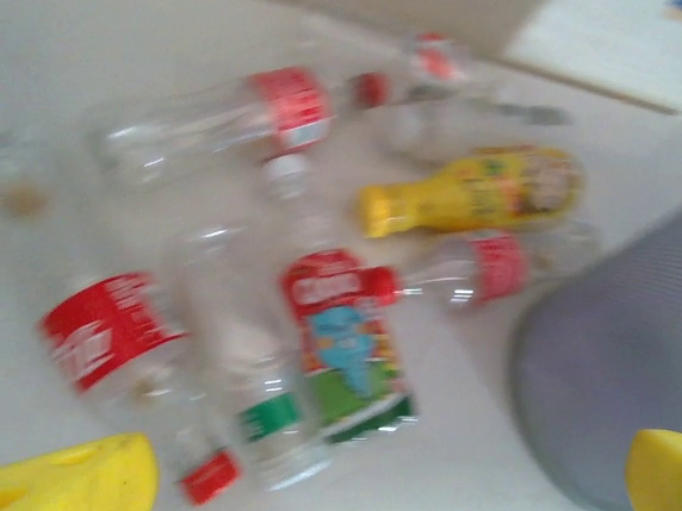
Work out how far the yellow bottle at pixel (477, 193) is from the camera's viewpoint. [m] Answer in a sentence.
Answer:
Relative to the camera, the yellow bottle at pixel (477, 193) sits at a depth of 0.392 m.
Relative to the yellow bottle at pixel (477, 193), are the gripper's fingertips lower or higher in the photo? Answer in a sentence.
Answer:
In the photo, the gripper's fingertips appear lower than the yellow bottle at pixel (477, 193).
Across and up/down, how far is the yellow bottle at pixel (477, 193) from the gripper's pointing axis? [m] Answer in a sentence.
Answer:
Aligning the claw with the yellow bottle at pixel (477, 193) in the end effector's frame takes 0.076 m right and 0.032 m down.
